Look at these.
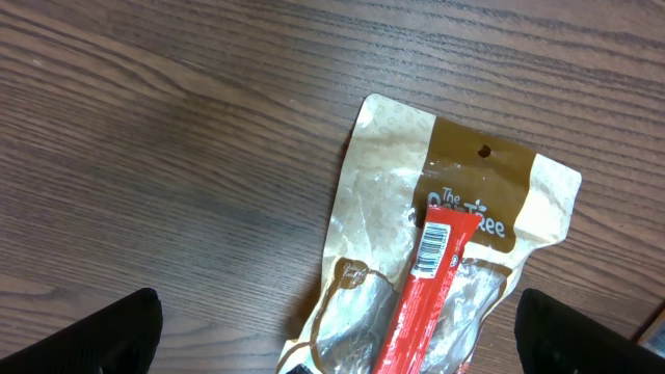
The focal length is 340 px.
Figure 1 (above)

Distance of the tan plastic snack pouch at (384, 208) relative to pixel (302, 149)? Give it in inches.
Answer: 2.4 inches
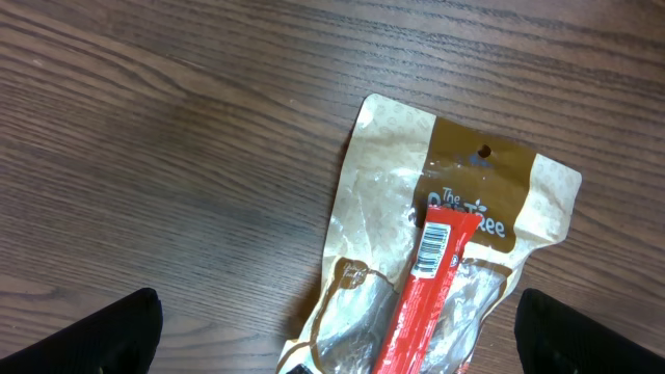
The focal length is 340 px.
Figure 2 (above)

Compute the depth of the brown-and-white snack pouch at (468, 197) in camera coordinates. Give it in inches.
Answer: 7.8 inches
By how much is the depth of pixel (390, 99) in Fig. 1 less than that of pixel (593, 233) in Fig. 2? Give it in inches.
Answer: 1.6 inches
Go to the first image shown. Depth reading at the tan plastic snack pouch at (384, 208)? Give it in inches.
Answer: 8.1 inches
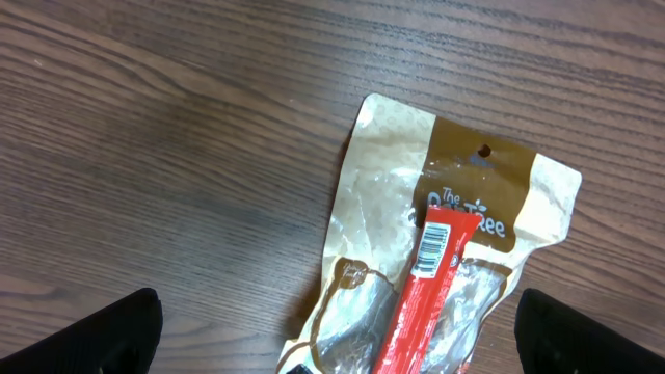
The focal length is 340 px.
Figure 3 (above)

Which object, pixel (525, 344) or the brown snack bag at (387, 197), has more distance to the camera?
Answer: the brown snack bag at (387, 197)
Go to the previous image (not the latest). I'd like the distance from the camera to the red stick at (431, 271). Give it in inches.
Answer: 7.7 inches
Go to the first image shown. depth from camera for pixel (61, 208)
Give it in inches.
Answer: 8.0 inches
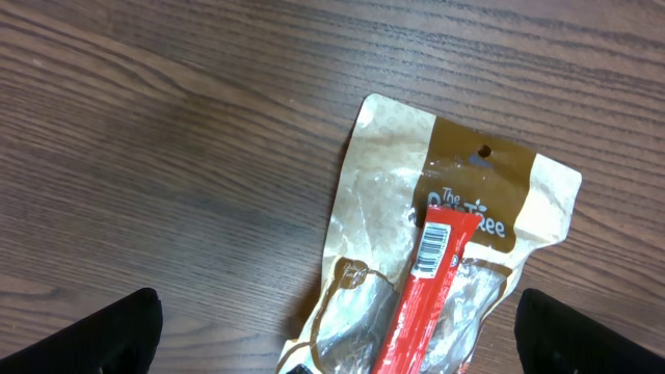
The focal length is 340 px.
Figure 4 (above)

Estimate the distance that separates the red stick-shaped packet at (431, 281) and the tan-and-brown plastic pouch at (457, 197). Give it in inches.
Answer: 2.0 inches
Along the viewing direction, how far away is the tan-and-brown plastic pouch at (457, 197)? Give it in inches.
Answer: 7.8 inches
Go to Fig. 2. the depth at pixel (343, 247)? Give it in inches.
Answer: 8.4 inches
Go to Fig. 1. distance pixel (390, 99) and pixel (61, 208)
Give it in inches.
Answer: 8.2 inches
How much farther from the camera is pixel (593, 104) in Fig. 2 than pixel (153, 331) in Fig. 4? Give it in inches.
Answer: 4.5 inches
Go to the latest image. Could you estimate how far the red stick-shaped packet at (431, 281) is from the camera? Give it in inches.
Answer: 7.8 inches
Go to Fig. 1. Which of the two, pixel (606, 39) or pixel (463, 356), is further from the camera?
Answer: pixel (463, 356)
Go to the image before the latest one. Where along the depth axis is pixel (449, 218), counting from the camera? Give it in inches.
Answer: 7.5 inches
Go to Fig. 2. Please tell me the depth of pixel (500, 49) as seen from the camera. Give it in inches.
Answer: 7.5 inches
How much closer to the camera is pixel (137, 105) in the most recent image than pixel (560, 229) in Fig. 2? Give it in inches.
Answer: 1.2 inches
